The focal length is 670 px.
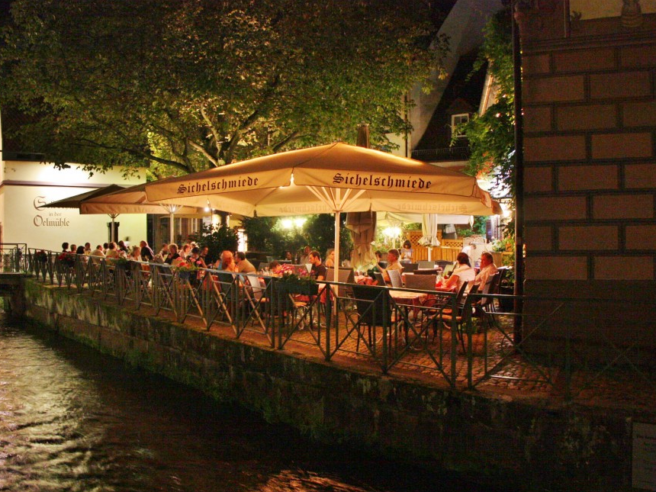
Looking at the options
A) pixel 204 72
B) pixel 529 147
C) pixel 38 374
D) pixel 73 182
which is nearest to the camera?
pixel 529 147

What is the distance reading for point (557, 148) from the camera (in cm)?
823

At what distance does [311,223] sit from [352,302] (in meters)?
12.5

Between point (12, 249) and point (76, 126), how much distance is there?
5769 mm

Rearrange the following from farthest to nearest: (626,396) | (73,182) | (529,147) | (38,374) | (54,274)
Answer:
(73,182), (54,274), (38,374), (529,147), (626,396)

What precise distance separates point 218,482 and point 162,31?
11.9 m

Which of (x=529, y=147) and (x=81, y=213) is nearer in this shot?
(x=529, y=147)

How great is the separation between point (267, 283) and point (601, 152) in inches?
173

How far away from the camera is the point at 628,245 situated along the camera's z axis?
795cm

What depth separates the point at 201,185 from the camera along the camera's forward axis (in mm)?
9224

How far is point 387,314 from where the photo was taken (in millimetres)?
7266

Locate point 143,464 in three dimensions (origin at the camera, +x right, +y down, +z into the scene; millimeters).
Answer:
(-1917, 2268, 6976)

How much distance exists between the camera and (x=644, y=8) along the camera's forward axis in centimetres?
798

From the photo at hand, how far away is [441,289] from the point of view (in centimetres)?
1147

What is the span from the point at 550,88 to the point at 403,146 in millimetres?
21065

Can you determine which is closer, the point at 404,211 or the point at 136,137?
the point at 404,211

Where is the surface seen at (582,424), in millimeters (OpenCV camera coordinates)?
(2157, 1513, 5747)

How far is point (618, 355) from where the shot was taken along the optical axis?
6047 mm

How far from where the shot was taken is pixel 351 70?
53.6 ft

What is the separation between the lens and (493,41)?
1089 centimetres

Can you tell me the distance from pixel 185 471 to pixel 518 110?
5.83 meters

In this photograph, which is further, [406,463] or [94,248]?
[94,248]

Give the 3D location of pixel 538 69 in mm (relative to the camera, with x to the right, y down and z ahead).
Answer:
(2587, -2162, 8306)
